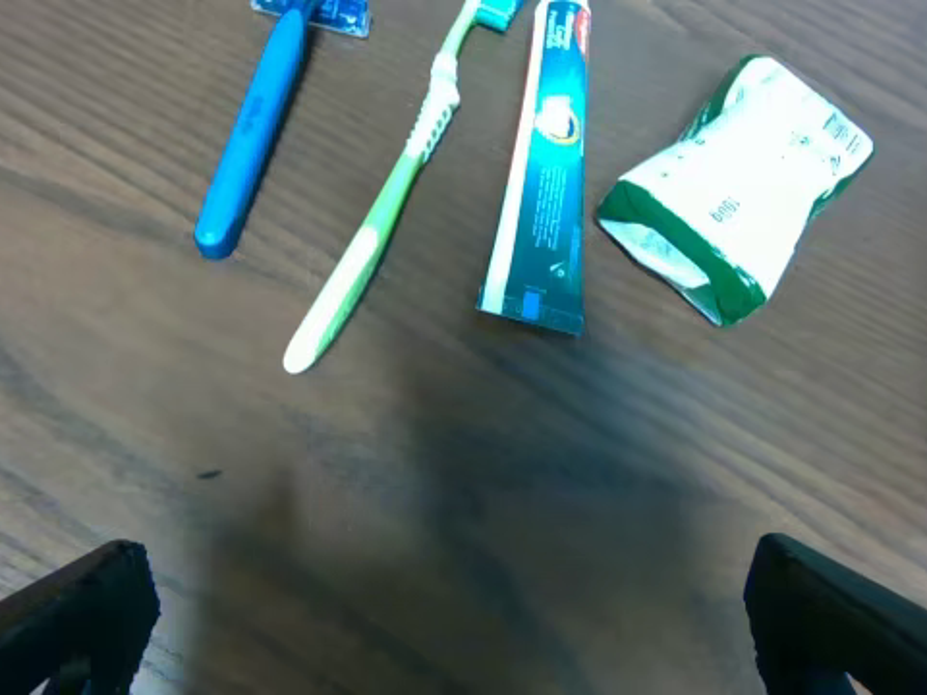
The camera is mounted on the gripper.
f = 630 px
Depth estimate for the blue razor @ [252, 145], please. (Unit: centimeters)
19.4
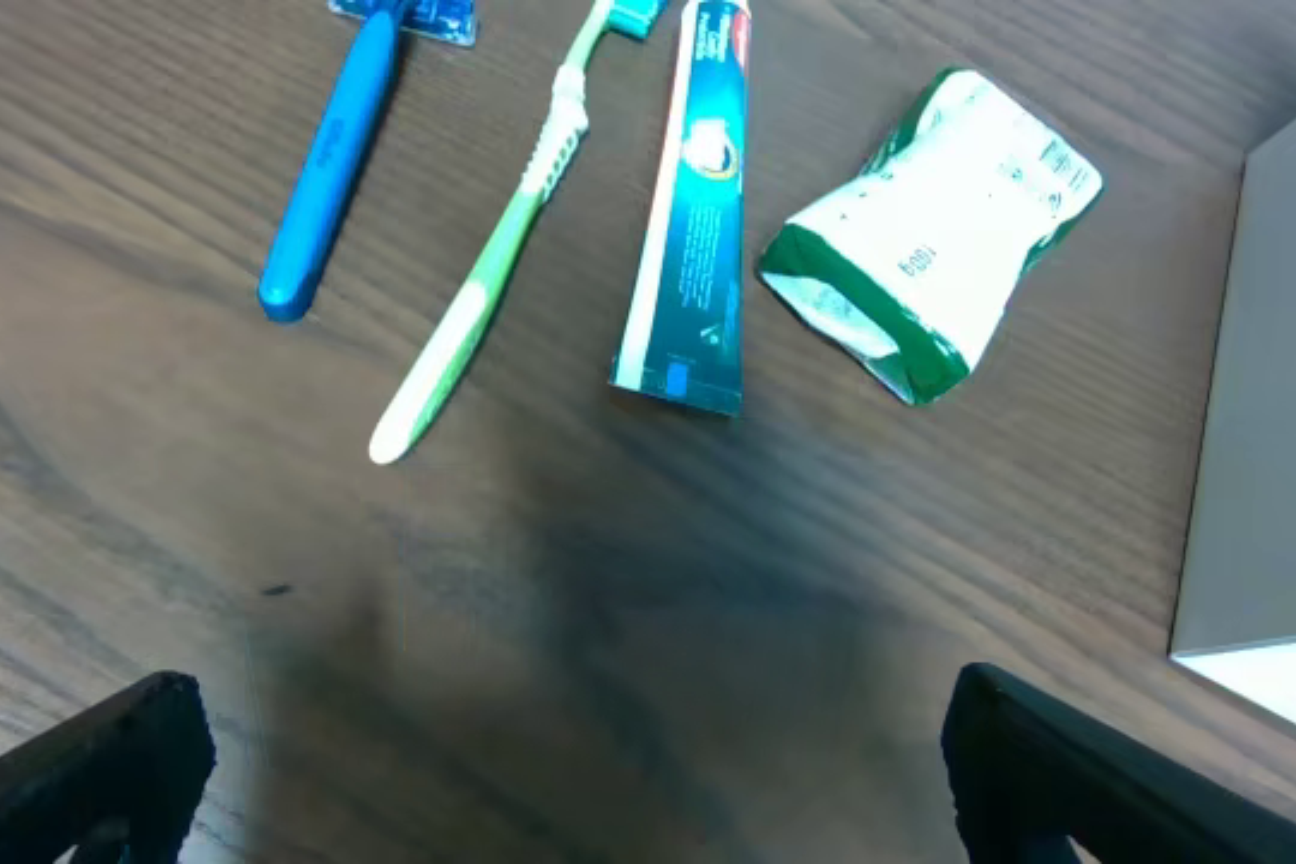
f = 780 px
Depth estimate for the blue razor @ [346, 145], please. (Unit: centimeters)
19.8
